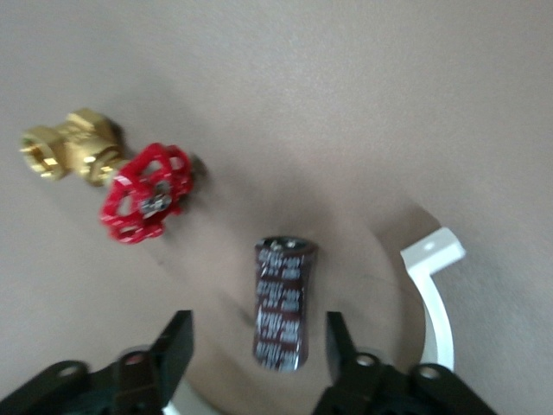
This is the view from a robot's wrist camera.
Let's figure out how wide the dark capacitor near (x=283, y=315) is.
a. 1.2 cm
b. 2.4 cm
b.

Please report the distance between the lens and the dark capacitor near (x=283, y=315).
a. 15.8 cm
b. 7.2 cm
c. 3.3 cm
a.

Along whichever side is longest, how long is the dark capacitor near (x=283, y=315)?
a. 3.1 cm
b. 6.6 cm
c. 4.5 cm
b.

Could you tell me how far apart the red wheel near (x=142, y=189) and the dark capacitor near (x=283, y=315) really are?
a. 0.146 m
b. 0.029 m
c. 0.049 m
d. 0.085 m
d.

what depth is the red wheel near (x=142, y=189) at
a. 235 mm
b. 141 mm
b.

